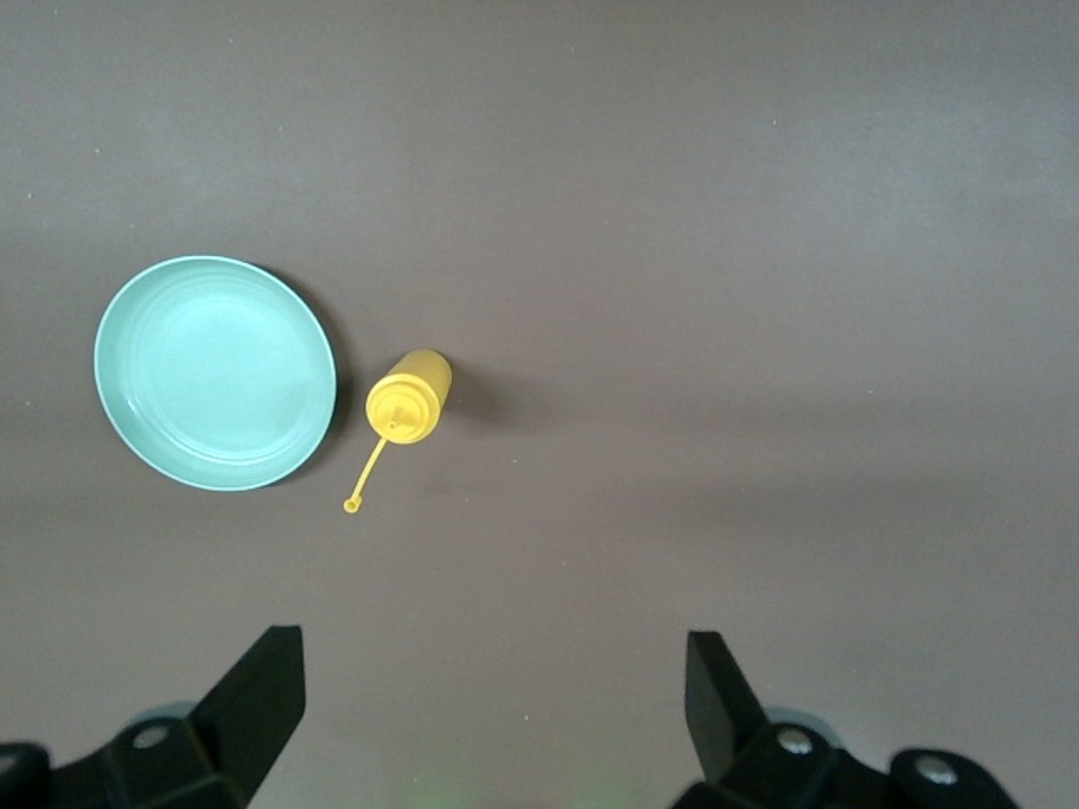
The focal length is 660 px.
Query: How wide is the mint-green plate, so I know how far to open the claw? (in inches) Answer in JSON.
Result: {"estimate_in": 7.8}
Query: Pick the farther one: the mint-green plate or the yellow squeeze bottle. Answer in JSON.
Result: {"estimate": "mint-green plate"}
